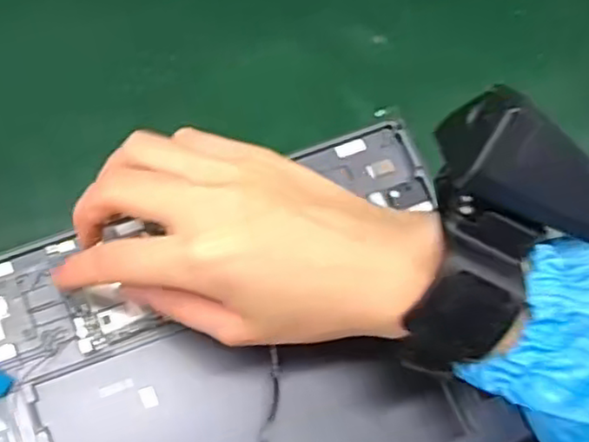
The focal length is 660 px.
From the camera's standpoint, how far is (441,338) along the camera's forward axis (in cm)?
25.0

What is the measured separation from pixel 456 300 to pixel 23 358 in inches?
7.34

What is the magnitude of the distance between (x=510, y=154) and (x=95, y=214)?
0.152 metres

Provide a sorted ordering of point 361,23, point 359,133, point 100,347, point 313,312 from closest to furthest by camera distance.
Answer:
1. point 313,312
2. point 100,347
3. point 359,133
4. point 361,23

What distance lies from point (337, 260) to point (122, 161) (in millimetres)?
91

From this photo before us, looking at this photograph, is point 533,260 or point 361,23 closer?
point 533,260

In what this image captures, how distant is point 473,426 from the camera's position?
30.6cm

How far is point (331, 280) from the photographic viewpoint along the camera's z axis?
24.5 cm

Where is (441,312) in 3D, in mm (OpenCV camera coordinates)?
(52, 34, 245)

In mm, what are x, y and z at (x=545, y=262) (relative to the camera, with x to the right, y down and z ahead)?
(92, 17, 266)

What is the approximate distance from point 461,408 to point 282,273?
0.415 feet

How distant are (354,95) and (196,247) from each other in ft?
0.593

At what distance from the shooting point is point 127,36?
0.378 m

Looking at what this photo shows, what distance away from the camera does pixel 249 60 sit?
1.257 feet

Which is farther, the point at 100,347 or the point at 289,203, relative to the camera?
the point at 100,347

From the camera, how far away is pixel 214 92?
1.229ft

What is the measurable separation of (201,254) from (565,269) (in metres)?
0.135

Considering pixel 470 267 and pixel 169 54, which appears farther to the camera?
pixel 169 54

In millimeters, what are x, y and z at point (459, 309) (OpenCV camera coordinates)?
(57, 32, 244)

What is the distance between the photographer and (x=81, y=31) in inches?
14.77

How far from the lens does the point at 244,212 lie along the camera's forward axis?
0.782ft

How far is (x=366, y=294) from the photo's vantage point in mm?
249

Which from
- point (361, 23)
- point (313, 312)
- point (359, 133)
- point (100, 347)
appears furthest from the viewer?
point (361, 23)
